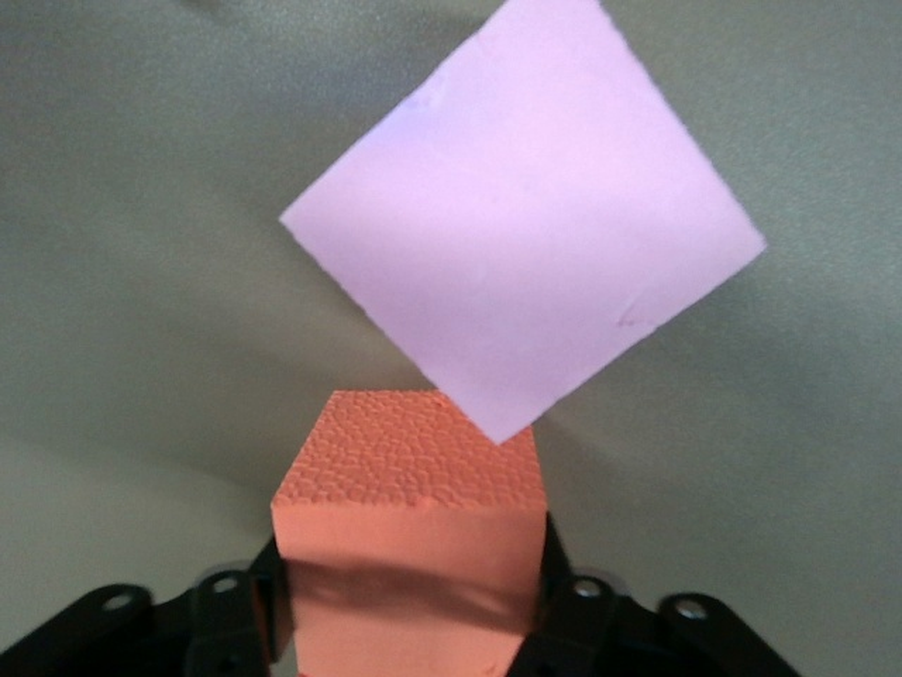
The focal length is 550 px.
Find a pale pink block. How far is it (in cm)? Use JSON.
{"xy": [530, 215], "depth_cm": 9.2}
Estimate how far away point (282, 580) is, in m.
0.125
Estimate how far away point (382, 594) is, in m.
0.127
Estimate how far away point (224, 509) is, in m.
0.189
